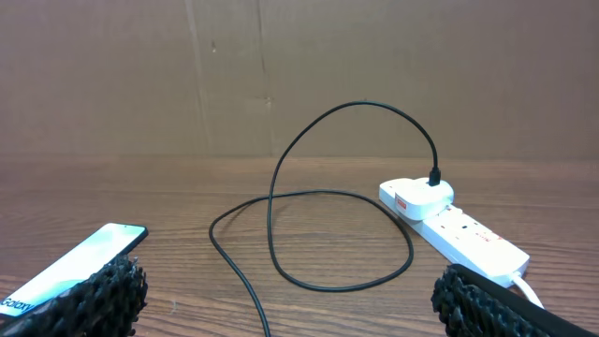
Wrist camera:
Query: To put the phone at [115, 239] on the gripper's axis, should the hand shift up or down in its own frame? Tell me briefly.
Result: Go down.
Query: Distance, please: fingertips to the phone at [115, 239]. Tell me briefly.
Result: The phone at [115, 239] sits 16 in from the gripper's fingertips.
